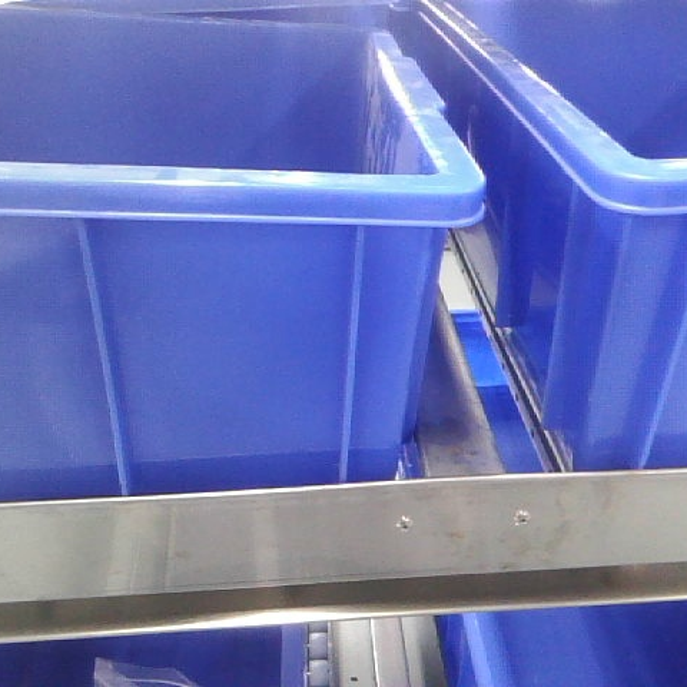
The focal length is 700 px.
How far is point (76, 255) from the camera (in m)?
0.268
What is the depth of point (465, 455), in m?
0.345
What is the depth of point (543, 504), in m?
0.343
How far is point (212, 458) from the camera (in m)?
0.330
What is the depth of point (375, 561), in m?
0.357
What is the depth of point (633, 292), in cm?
29.7
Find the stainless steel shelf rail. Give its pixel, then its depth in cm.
(106, 566), 34.4 cm
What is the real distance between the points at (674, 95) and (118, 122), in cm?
53.8
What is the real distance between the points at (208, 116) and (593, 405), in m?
0.388
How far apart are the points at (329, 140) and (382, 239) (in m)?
0.330
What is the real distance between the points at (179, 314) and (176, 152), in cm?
33.0
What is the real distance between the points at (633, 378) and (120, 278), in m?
0.227
